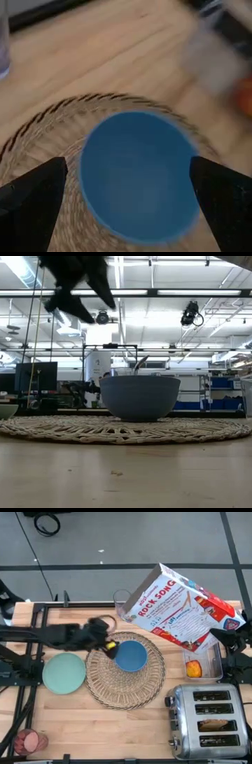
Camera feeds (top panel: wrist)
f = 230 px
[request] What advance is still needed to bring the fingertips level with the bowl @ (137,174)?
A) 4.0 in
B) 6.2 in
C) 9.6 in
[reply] B
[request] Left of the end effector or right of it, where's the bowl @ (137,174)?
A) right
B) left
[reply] A
